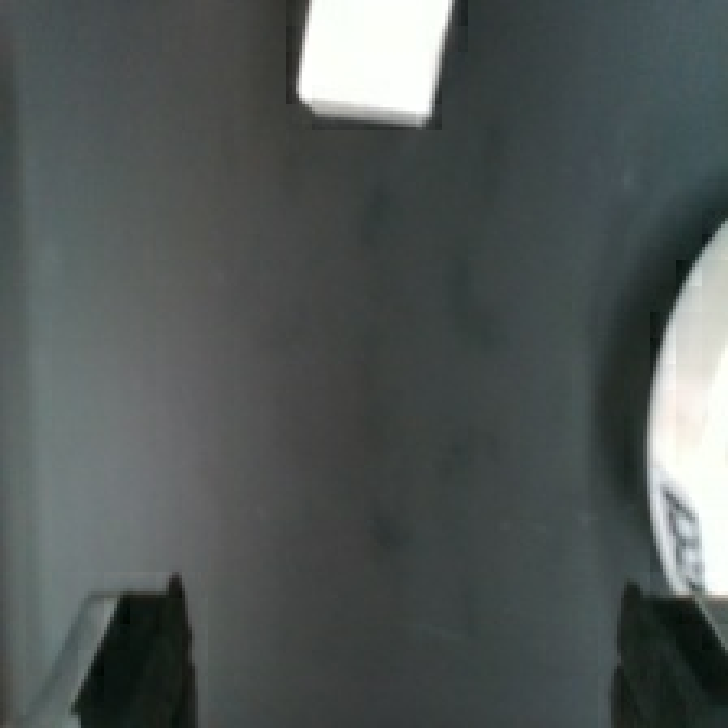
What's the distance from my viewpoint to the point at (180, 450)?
around 7.3 inches
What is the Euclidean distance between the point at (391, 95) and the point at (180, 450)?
around 4.1 inches
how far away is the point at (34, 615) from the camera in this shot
around 7.6 inches
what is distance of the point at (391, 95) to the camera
around 5.4 inches
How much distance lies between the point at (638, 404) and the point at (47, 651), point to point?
around 8.7 inches
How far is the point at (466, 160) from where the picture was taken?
around 6.7 inches
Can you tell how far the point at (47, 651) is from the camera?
around 7.6 inches
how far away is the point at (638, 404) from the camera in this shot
around 7.0 inches
